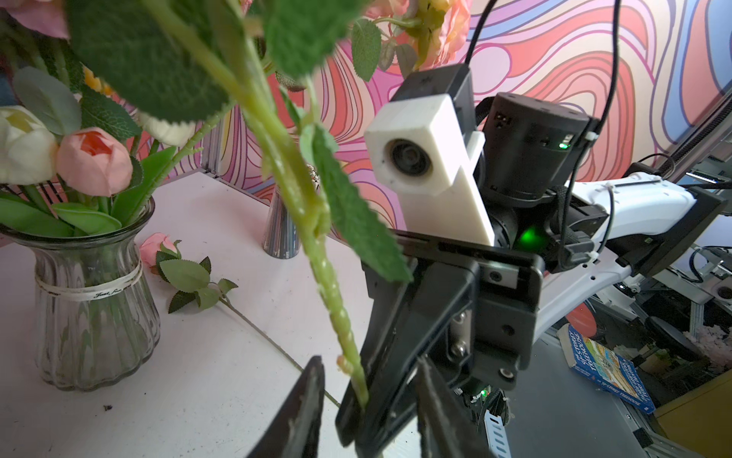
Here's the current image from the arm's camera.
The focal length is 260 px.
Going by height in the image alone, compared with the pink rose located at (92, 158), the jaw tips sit lower.
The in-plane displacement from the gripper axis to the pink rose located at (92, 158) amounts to 15.8 centimeters left and 5.4 centimeters up.
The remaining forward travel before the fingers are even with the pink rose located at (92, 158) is 8.5 centimeters.
